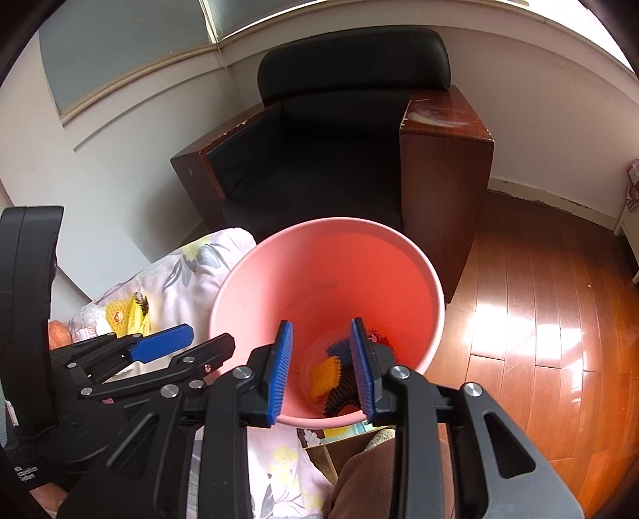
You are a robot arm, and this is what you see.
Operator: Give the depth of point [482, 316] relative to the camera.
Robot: 641 millimetres.
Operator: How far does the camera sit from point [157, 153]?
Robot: 884 millimetres.
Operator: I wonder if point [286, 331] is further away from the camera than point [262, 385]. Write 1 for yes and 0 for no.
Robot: 1
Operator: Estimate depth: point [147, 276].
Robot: 333 millimetres.
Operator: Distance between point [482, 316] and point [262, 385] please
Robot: 787 millimetres.
